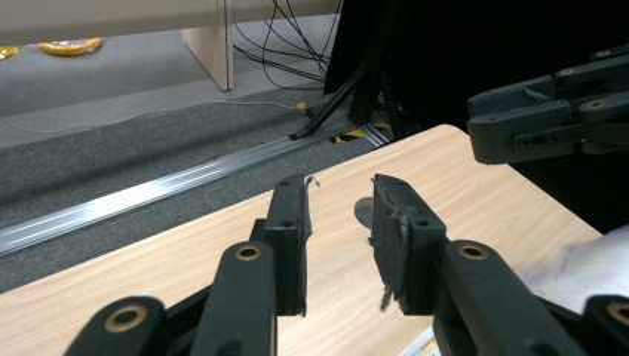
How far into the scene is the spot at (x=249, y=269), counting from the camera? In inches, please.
2.6
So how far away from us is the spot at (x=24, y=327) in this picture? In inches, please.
9.6
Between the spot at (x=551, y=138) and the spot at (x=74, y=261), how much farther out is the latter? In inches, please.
29.4
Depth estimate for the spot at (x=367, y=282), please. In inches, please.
12.4
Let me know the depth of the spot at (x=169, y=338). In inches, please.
2.5
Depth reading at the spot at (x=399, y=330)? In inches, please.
11.3
